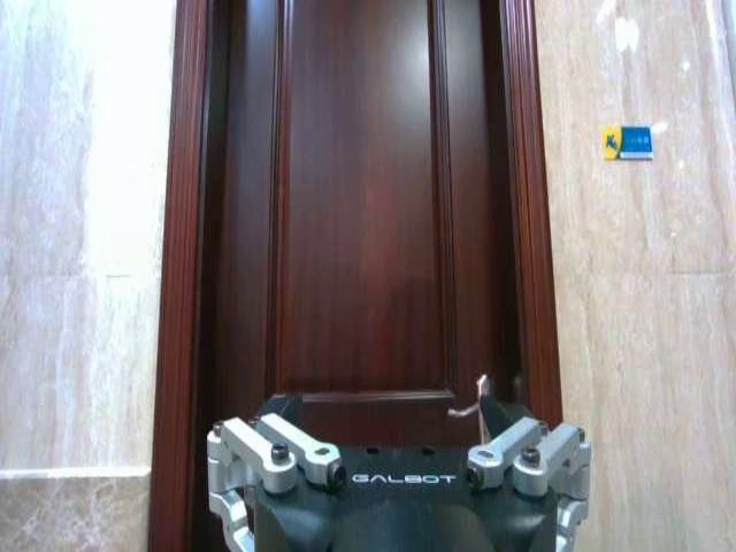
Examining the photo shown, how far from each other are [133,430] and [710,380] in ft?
4.048

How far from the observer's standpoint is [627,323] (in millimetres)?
833

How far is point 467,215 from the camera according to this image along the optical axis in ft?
3.100

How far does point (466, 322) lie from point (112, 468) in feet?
2.582

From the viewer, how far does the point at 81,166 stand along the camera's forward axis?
0.815 m

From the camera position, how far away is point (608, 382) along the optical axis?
2.671 feet

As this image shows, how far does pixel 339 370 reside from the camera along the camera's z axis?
87.5cm

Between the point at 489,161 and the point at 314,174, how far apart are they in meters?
0.448

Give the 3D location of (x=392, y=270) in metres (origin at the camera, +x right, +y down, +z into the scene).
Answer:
(0.050, -0.016, 0.916)

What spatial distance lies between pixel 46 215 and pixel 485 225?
3.267 feet

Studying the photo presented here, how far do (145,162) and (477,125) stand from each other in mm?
798

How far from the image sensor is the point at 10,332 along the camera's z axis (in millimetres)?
761

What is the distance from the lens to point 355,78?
0.974m

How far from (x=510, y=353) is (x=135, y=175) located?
2.922ft

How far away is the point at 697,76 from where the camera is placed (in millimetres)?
923

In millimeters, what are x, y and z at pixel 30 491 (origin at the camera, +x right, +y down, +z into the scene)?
(-655, 306, 716)

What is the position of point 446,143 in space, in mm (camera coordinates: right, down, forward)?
(193, -264, 967)

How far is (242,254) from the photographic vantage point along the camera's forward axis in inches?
35.09
